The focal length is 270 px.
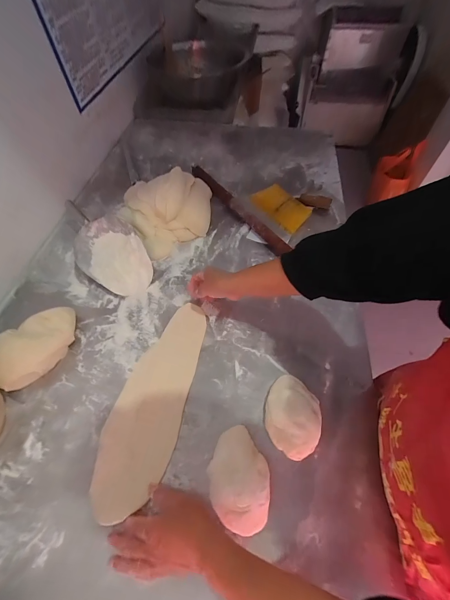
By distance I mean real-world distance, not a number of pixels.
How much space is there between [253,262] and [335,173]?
46.6cm

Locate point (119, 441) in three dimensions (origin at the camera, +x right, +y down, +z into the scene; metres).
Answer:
(-0.177, 0.238, 0.446)

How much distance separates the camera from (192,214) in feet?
2.25

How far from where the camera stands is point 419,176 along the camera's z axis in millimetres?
1729

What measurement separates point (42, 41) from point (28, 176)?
424mm

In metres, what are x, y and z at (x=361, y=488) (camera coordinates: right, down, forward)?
(0.207, 0.286, 0.404)

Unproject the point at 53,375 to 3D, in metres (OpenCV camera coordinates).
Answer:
(-0.325, 0.142, 0.503)

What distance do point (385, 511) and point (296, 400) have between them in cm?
19.2

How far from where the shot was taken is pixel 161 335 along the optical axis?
541 millimetres

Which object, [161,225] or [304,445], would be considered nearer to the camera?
[304,445]

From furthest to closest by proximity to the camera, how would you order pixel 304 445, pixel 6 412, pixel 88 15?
pixel 88 15
pixel 6 412
pixel 304 445

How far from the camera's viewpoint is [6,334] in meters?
0.48

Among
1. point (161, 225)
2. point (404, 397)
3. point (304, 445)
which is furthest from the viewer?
point (161, 225)

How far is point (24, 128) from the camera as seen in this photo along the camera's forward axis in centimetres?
83.9

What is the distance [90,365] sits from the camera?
1.678ft

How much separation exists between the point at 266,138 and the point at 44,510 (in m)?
1.19

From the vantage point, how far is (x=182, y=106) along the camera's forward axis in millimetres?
1019

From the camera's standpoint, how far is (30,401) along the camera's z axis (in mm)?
477

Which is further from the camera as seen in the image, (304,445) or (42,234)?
(42,234)

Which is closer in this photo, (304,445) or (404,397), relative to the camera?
(404,397)

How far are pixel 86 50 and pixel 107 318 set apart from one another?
79.2cm

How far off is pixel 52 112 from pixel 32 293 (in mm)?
595

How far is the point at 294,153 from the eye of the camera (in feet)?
2.99
